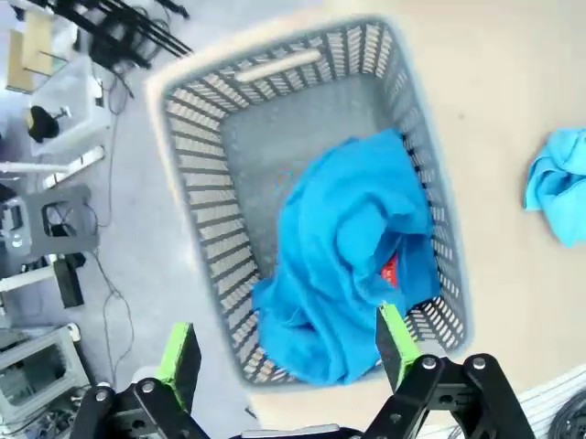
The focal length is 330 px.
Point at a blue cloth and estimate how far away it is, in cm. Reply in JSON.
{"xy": [357, 209], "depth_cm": 26.1}
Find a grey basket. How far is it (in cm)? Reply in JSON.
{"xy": [247, 128], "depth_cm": 38.4}
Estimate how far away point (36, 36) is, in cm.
115.0
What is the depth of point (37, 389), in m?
1.477
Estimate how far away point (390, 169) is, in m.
0.283
